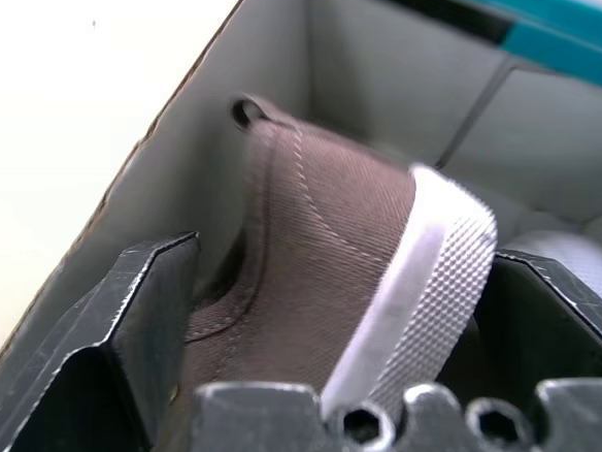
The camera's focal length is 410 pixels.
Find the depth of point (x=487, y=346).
About 9.0 cm

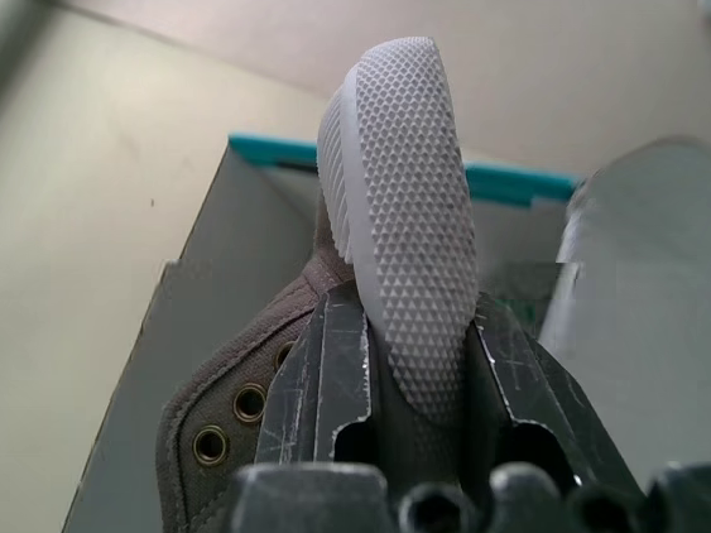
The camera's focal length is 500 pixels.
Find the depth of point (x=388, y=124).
About 8.3 cm

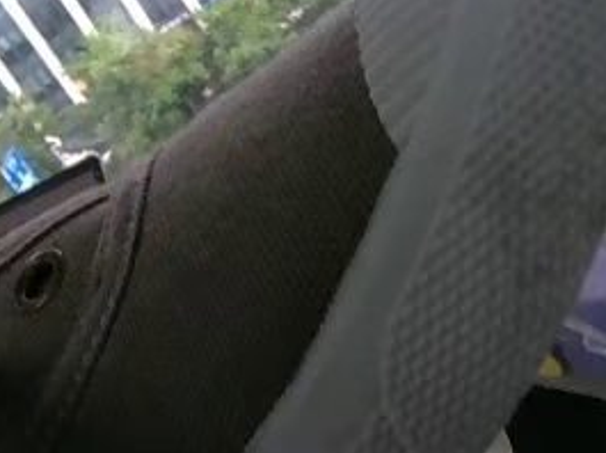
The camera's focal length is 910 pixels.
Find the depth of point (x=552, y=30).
About 8.6 cm

